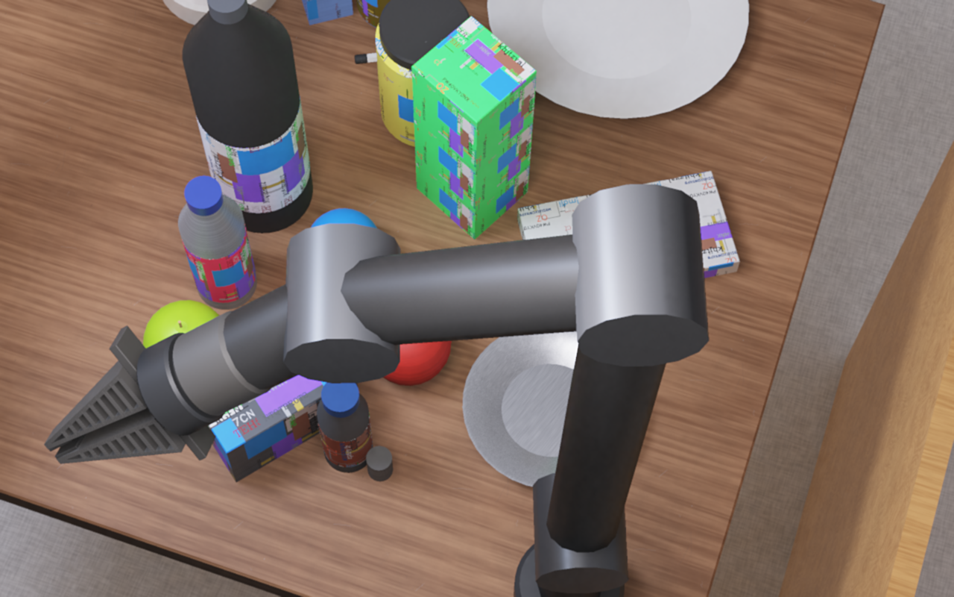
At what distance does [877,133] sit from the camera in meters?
2.642

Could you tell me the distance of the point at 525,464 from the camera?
1.554m

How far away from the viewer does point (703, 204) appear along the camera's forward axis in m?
1.648

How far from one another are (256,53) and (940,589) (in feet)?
4.371

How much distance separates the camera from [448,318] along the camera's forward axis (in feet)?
3.329

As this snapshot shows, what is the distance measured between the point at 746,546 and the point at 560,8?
2.971ft

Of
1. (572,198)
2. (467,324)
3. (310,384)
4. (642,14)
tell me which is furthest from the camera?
(642,14)

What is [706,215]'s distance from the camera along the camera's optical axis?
5.391 ft

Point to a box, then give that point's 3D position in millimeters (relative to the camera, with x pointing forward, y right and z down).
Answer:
(472, 126), at (1477, -3, -139)

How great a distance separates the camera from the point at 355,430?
148.1cm

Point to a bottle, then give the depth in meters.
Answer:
[344,427], 1.472 meters

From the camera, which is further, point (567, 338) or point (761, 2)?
point (761, 2)

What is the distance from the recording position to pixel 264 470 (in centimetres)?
156.1

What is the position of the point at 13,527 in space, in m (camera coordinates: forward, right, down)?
(2.380, -0.603, 0.297)

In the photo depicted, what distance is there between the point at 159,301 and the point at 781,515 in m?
1.066

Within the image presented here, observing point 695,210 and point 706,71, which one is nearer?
point 695,210

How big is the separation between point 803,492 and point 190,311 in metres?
1.118

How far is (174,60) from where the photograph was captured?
173.2 cm

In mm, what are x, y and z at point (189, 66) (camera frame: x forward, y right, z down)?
(1449, -227, -184)
